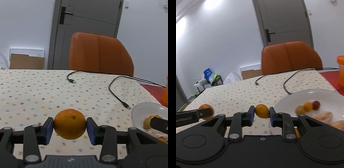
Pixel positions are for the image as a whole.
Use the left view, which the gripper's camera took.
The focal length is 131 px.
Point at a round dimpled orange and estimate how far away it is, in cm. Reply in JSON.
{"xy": [69, 124], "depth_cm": 13.3}
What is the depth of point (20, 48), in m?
1.494
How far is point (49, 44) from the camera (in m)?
1.545
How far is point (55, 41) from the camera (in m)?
1.538
